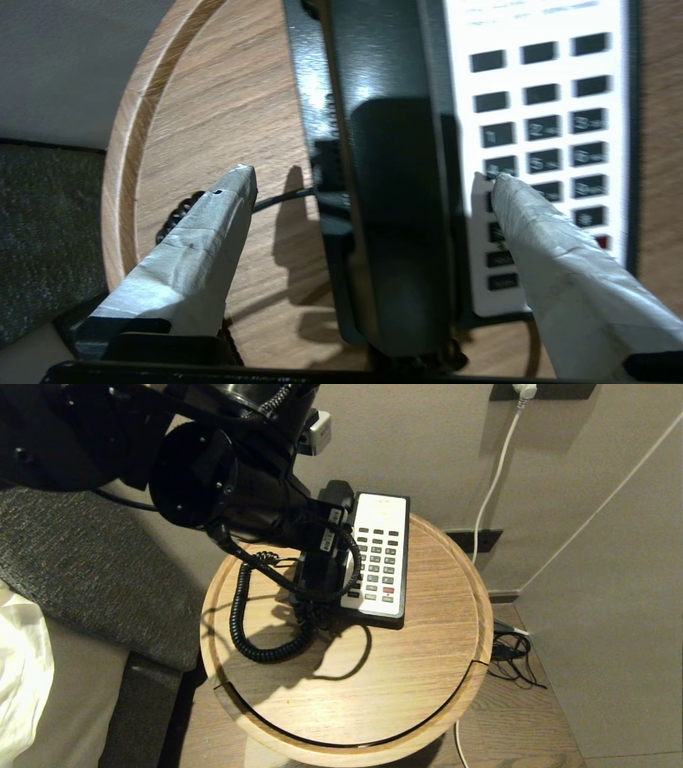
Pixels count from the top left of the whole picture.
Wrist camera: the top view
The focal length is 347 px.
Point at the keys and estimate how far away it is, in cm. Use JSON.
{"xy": [538, 128], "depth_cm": 15.1}
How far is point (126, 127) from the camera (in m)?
0.21
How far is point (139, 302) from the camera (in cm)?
7.7
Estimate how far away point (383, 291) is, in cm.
13.9
